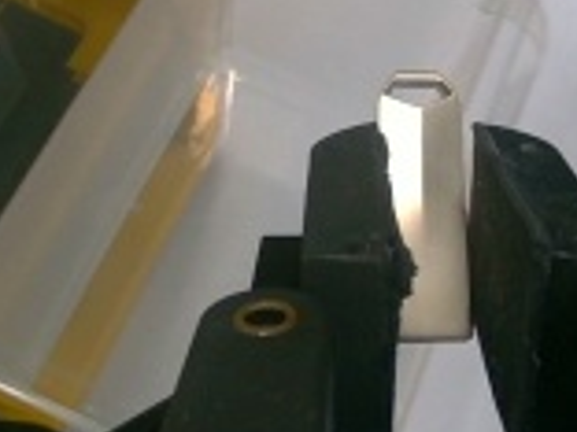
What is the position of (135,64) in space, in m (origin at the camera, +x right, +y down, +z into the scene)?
(-0.034, -0.035, 0.184)

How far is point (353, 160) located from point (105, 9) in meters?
0.175

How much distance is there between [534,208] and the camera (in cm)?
8.2

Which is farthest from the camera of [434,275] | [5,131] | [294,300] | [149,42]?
[5,131]

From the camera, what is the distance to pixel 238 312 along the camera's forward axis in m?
0.075

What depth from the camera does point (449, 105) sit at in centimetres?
9.7

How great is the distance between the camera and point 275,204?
0.360 metres

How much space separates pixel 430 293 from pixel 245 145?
280mm

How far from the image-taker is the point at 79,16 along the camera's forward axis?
25.1cm

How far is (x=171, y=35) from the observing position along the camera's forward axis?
0.200m

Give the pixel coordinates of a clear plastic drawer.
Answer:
(301, 57)

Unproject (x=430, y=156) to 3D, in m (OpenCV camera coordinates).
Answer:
(0.017, -0.007, 0.096)

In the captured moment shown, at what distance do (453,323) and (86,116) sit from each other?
104 mm

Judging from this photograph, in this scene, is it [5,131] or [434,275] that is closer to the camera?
[434,275]

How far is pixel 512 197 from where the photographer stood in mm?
85

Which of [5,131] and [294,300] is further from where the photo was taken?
[5,131]

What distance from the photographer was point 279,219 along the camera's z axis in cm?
35.7

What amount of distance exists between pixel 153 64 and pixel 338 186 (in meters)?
0.122
